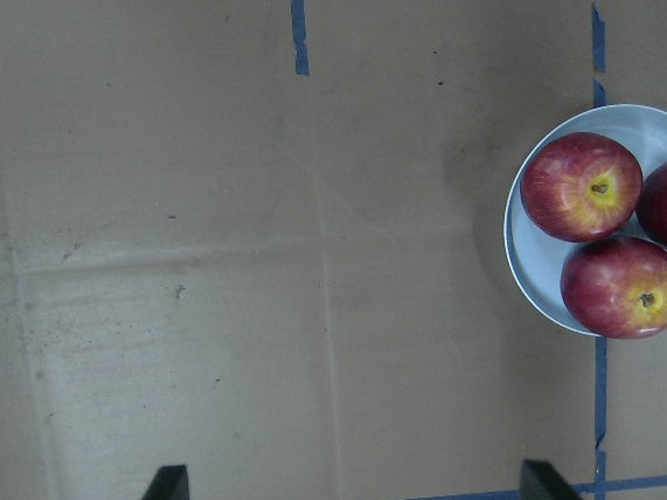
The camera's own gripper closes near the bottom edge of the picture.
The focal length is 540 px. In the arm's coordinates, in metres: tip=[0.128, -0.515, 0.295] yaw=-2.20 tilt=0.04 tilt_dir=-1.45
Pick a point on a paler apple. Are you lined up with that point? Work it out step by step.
Paler apple: at (582, 181)
Spot straight below the gripper: (318, 324)
Gap right in the image ~ 0.179 m
Gap up in the image ~ 0.106 m
Image right, in the arm's axes = (cos(yaw), sin(yaw)) = (cos(-2.20), sin(-2.20)) = (-0.589, -0.808)
Image up, in the arm's axes = (-sin(yaw), cos(yaw)) = (0.808, -0.589)
Move = gap right * image right + gap up * image up = 0.179 * (-0.589, -0.808) + 0.106 * (0.808, -0.589) = (-0.020, -0.207) m
New position = tip + move = (0.128, -0.515) + (-0.020, -0.207) = (0.108, -0.722) m
Length of the move = sqrt((-0.020)**2 + (-0.207)**2) = 0.208 m
Lined up (within 0.02 m)? 0.208 >= 0.02, so no
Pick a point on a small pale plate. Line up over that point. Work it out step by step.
Small pale plate: at (647, 131)
Spot straight below the gripper: (318, 324)
Gap right in the image ~ 0.262 m
Gap up in the image ~ 0.150 m
Image right, in the arm's axes = (cos(yaw), sin(yaw)) = (cos(-2.20), sin(-2.20)) = (-0.589, -0.808)
Image up, in the arm's axes = (-sin(yaw), cos(yaw)) = (0.808, -0.589)
Move = gap right * image right + gap up * image up = 0.262 * (-0.589, -0.808) + 0.150 * (0.808, -0.589) = (-0.033, -0.300) m
New position = tip + move = (0.128, -0.515) + (-0.033, -0.300) = (0.095, -0.815) m
Length of the move = sqrt((-0.033)**2 + (-0.300)**2) = 0.302 m
Lined up already (within 0.02 m)? 0.302 >= 0.02, so no
